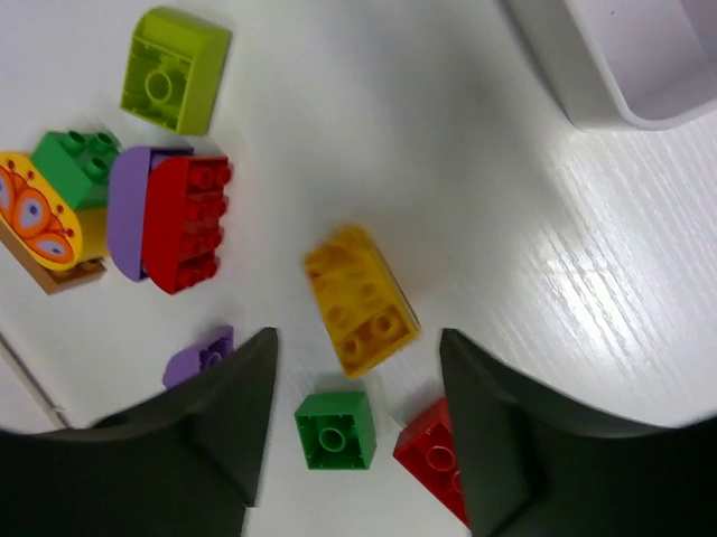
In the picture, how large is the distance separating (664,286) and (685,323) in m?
0.018

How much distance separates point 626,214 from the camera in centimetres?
17.2

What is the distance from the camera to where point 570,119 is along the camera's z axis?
165mm

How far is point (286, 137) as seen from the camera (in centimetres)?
20.0

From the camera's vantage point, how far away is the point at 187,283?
20.3cm

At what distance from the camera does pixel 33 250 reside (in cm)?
21.6

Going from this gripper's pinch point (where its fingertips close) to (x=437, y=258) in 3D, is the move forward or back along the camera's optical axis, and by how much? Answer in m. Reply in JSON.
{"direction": "forward", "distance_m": 0.047}

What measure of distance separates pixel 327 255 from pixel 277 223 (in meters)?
0.038

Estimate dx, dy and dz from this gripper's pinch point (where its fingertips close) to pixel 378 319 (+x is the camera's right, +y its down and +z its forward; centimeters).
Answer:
(0.7, -0.3, 2.8)

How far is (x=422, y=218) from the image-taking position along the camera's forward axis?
193mm

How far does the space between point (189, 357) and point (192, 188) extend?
0.079m

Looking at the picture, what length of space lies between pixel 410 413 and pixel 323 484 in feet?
0.235

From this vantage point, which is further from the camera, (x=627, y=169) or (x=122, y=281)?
(x=122, y=281)

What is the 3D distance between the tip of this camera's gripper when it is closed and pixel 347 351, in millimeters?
30

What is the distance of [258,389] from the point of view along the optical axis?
4.55 inches

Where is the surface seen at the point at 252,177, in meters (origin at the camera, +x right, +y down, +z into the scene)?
(-0.054, -0.046, 0.209)

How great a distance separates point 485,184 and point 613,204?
0.164 ft

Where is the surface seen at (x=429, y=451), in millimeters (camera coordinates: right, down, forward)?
(28, 80, 199)

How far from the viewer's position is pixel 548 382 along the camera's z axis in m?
0.197

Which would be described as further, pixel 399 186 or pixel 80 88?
pixel 80 88

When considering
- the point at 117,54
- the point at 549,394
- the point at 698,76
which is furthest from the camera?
the point at 117,54

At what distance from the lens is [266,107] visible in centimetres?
19.9

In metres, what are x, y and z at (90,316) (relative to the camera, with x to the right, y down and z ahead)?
(-0.163, 0.025, 0.257)

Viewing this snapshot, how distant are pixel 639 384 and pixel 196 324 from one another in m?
0.217

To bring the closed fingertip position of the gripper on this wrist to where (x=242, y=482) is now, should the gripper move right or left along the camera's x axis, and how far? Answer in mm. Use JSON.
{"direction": "left", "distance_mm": 26}

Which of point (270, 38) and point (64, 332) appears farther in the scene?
point (64, 332)

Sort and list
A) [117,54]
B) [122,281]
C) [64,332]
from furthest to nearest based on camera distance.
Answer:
[64,332] → [122,281] → [117,54]
